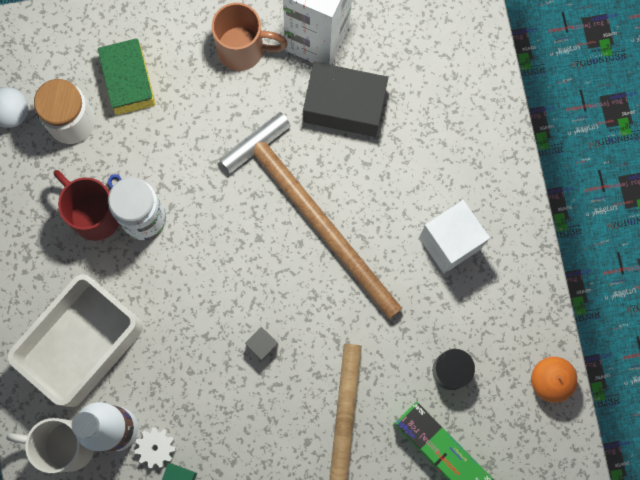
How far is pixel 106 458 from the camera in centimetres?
159.1

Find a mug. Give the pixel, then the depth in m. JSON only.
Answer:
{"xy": [53, 446], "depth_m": 1.589}

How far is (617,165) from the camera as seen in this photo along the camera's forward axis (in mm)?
2353

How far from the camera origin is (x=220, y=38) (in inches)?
66.61

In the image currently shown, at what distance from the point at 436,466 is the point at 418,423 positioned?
2.48 inches

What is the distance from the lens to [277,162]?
5.389ft

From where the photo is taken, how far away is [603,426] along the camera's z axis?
225.9cm

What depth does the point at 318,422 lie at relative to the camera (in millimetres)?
1602

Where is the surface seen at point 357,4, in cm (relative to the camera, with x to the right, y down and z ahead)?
(5.5, -34.4, 171.1)

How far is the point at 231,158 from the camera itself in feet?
5.383

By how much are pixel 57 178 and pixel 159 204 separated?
145 millimetres

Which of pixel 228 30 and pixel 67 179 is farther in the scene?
pixel 228 30

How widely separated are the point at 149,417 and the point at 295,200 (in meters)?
0.360

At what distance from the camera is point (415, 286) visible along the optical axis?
163.7 centimetres

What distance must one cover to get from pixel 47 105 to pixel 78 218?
0.169 m

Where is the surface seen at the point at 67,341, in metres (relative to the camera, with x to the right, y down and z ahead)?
(-0.348, 0.140, 1.616)

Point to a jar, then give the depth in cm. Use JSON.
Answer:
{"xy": [137, 208], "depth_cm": 151.8}
